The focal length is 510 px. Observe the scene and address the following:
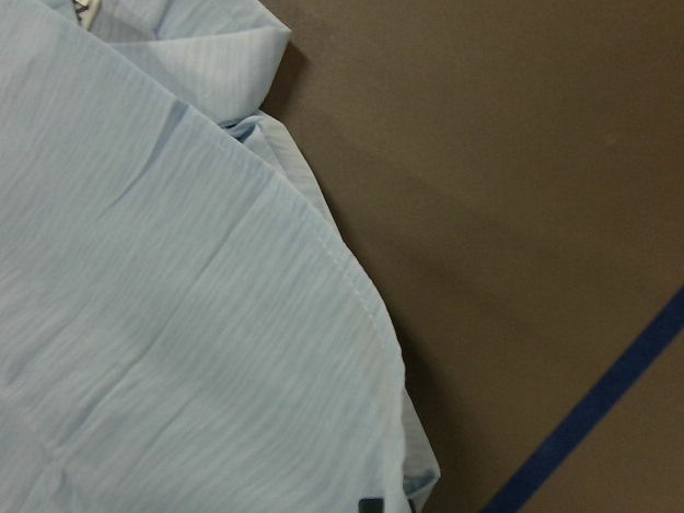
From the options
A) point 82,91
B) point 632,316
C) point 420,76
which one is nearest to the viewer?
point 632,316

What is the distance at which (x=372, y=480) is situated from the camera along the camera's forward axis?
18.3 cm

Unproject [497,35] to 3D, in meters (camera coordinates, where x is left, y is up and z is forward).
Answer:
(-0.065, 0.092, 0.210)

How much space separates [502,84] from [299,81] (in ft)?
0.289

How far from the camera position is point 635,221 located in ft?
0.638

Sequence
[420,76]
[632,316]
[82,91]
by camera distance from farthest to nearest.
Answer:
[82,91] > [420,76] > [632,316]

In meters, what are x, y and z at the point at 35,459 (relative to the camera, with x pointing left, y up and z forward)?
(0.149, -0.099, 0.245)

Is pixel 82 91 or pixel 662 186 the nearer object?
pixel 662 186

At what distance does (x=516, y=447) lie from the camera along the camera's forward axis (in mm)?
199

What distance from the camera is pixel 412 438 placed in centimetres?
19.6

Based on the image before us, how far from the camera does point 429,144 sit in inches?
8.42

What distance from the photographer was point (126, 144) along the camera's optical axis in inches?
9.80

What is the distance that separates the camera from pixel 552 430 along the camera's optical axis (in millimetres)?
196

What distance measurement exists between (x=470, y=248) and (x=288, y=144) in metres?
0.092

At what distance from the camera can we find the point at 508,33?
0.209 meters

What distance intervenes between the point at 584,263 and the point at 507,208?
36mm

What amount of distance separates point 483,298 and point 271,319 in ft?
0.300

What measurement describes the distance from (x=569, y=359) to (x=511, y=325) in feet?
0.081

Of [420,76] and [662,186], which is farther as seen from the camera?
[420,76]

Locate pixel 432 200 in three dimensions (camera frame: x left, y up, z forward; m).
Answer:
(-0.038, 0.023, 0.212)

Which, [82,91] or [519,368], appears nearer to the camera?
[519,368]

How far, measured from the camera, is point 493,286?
0.204 metres

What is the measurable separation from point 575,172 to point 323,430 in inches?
5.68
